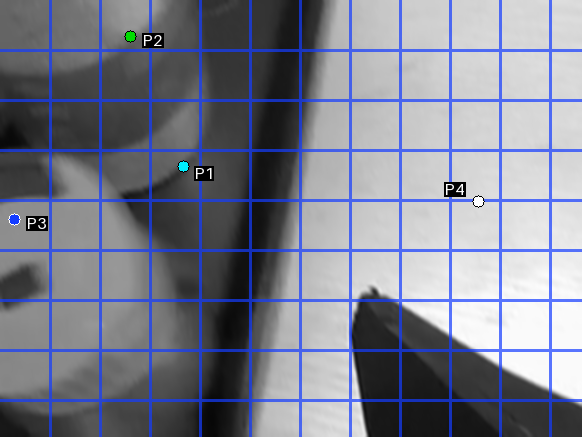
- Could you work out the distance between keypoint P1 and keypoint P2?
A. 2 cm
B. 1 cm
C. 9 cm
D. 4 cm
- C. 9 cm
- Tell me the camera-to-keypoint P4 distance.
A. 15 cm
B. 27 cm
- B. 27 cm
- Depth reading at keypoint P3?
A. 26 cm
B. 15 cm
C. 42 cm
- B. 15 cm
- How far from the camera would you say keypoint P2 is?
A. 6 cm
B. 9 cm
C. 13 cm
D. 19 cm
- D. 19 cm
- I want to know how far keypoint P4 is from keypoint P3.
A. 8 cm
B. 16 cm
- B. 16 cm
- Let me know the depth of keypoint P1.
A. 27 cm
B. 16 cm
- A. 27 cm
